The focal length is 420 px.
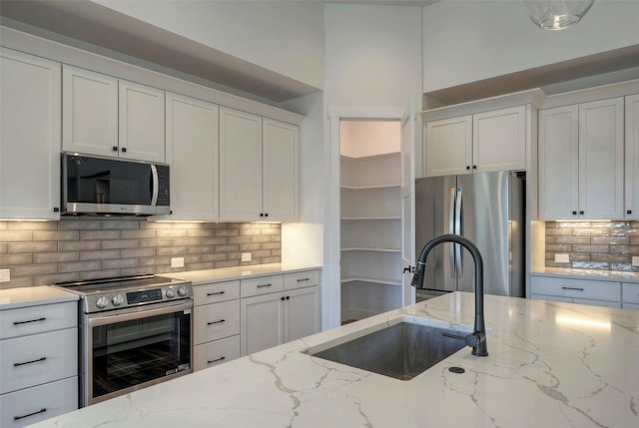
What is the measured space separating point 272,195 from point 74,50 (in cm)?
187

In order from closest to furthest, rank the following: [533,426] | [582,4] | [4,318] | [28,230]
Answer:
[533,426], [582,4], [4,318], [28,230]

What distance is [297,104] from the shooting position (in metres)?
4.27

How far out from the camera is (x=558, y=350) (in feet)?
4.25

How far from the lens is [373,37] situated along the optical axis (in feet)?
13.3

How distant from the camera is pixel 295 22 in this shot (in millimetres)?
3730

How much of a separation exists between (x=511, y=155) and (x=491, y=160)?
0.17 m

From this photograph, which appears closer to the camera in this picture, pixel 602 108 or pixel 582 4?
pixel 582 4

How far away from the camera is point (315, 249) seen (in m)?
4.03

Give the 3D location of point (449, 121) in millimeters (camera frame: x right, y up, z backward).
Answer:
(1234, 879, -3961)

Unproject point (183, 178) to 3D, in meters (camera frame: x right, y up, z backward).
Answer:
(-1.03, 0.27, -3.15)

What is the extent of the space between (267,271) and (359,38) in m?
2.41

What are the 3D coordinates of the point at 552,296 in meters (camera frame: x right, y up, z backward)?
(1.84, -0.65, -3.30)

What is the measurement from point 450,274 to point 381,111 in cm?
165

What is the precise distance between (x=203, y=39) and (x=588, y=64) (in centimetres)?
308

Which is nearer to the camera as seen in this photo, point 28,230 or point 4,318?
point 4,318

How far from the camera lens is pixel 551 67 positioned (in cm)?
350

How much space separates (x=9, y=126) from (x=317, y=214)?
2447 millimetres

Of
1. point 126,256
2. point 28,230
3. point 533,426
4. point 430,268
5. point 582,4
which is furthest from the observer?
point 430,268

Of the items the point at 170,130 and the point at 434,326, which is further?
the point at 170,130

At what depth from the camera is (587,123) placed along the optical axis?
3.43 metres

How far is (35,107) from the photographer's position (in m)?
2.41

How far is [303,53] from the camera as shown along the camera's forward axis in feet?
12.5
